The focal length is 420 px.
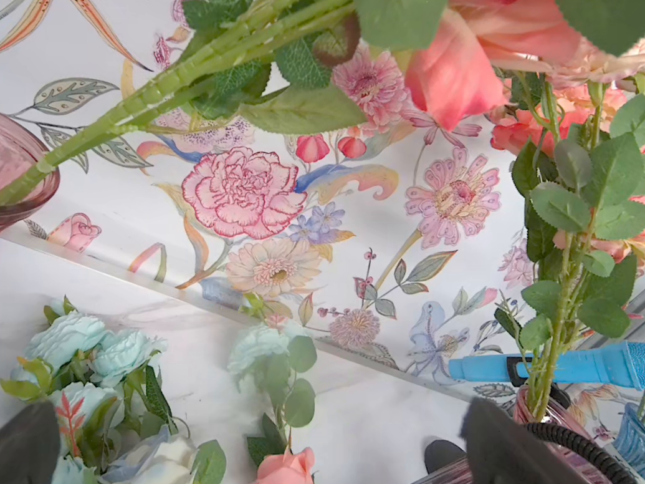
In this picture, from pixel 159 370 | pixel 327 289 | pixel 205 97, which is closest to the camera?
pixel 205 97

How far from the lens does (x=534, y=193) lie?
345mm

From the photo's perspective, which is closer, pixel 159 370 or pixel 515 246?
pixel 159 370

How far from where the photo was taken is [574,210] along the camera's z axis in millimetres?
338

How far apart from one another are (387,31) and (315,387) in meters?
0.53

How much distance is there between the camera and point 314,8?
13.6 centimetres

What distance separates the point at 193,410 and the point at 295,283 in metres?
0.24

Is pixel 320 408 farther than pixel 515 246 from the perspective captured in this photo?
No

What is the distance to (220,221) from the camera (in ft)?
1.78

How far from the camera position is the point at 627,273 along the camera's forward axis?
0.36m

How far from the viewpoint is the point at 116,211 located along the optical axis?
1.619 feet

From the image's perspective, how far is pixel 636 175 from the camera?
1.028 feet

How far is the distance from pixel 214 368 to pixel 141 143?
0.858 ft

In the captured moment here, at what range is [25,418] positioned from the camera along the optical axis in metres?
0.08

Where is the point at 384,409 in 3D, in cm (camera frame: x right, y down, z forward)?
(8.2, 22.2, 65.8)

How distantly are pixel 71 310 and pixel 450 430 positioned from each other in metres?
0.60

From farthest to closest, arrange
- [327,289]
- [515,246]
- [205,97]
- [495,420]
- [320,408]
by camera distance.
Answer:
[515,246] → [327,289] → [320,408] → [205,97] → [495,420]

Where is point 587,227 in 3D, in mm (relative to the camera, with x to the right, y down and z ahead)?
(189, -12, 338)

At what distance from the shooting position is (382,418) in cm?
64.3

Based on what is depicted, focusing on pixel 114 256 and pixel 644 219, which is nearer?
pixel 644 219

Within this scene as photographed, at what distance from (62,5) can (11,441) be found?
425 mm

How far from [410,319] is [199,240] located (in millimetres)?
386

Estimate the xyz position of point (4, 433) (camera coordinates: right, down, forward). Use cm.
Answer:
(-6.2, 3.5, 7.7)
